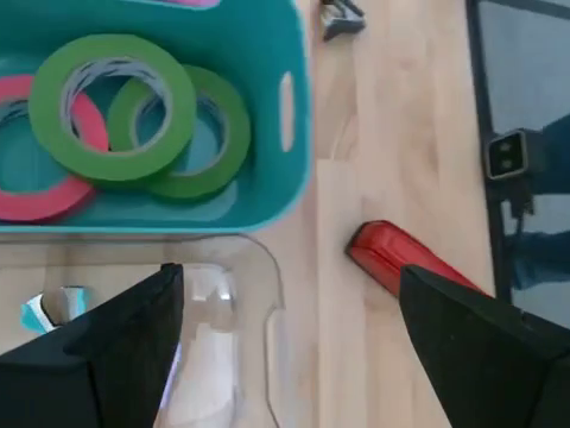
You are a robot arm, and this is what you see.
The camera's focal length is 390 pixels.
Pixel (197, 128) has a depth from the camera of 13.3 in.
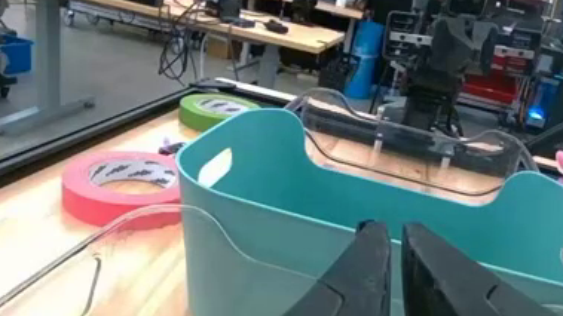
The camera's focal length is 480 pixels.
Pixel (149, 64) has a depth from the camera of 162.7 in.
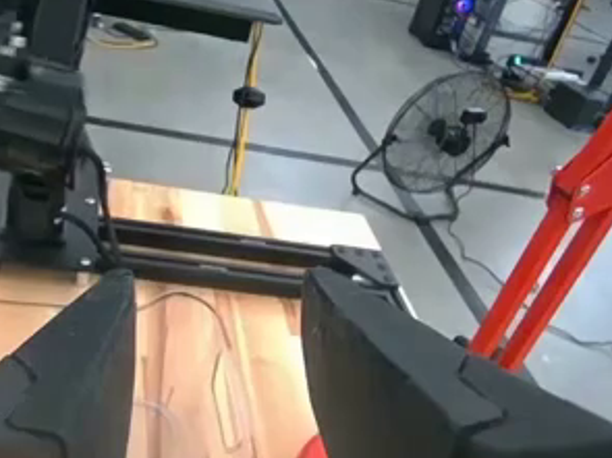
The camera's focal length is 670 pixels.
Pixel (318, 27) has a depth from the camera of 197.6 in.
